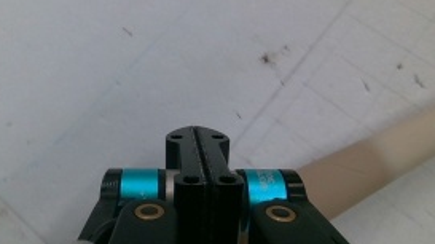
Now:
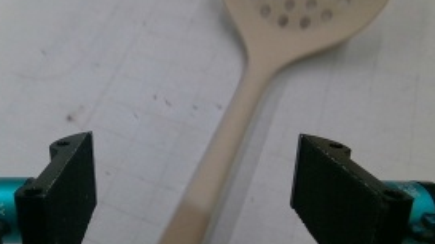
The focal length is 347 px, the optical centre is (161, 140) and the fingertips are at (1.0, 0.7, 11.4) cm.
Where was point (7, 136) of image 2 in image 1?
[170, 58]
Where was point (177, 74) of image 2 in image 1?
out of view
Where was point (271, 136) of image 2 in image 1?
out of view
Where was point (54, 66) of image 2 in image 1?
out of view
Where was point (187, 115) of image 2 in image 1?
out of view
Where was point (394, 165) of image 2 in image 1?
out of view
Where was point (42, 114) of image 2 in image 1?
[225, 40]
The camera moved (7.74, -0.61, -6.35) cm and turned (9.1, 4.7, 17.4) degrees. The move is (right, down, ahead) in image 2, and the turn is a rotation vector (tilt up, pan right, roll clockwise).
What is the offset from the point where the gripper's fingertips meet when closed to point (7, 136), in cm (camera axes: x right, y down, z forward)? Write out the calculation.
Same point in image 1: (170, 58)
Lens distortion: small
Without the rotation = (170, 58) rotated by (-9.1, -4.7, -17.4) degrees = (126, 119)
Parallax in x = 126 - 7 = 119 px
Pixels from centre = 126 - 161 = -35 px
Depth = (focal length · move right - pixels from centre · move ahead) / parallax = (347 · 7.74 - (-35) · (-6.35)) / 119 = (2685.78 - 222.25) / 119 = 2463.53 / 119 = 20.7 cm
Right of the camera = (x - centre x) · depth / focal length = (7 - 161) · 20.7 / 347 = -9.2 cm
Down from the camera = (y - centre y) · depth / focal length = (136 - 140) · 20.7 / 347 = -0.2 cm
From the fingertips = (right, down, depth) - fingertips = (-9.2, -0.2, 20.7) - (1.0, 0.7, 11.4) = (-10.2, -0.9, 9.3) cm
Between the fingers? no
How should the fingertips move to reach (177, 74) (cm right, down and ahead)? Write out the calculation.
Same point in image 1: out of view, so can't triangulate
Estimated depth ≈ 21.9 cm
Right of the camera = (x - centre x) · depth / focal length = (177 - 161) · 21.9 / 347 = 1.0 cm
Down from the camera = (y - centre y) · depth / focal length = (74 - 140) · 21.9 / 347 = -4.2 cm
From the fingertips = (right, down, depth) - fingertips = (1.0, -4.2, 21.9) - (1.0, 0.7, 11.4) = (0.0, -4.9, 10.5) cm
Between the fingers? no
